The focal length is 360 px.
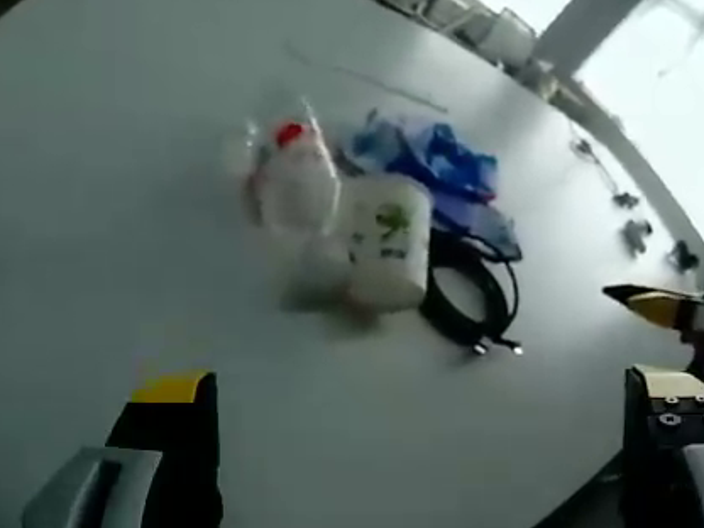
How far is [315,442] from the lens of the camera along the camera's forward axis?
7.37 inches

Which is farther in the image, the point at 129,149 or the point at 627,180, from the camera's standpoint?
the point at 627,180

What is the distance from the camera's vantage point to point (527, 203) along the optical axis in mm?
505

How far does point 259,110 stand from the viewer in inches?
12.93

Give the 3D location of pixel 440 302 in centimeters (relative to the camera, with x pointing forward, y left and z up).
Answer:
(27.8, -7.0, -3.1)

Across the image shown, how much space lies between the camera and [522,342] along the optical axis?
1.027 ft

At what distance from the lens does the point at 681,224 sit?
1.56 metres

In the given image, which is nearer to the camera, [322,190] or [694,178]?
[322,190]

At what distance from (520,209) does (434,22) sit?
9.607 ft

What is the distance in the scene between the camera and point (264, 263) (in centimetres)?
24.1

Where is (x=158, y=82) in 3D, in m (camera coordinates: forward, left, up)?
(0.282, 0.198, 0.167)

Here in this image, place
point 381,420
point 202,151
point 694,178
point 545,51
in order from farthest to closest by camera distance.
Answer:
point 545,51
point 694,178
point 202,151
point 381,420

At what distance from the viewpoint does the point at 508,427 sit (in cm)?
24.7

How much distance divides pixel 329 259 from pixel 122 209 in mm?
147

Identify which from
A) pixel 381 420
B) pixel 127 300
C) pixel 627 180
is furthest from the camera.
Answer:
pixel 627 180

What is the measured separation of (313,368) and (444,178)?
25.4 centimetres

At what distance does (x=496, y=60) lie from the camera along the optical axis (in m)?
1.95

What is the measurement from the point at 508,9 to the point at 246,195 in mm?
2389

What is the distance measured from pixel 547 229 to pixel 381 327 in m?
0.37

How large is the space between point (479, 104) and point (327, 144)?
1.698 feet

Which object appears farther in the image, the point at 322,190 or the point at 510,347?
the point at 510,347

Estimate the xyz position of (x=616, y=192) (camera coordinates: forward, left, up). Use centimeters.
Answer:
(100.1, -92.8, 23.7)

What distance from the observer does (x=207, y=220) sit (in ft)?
0.78
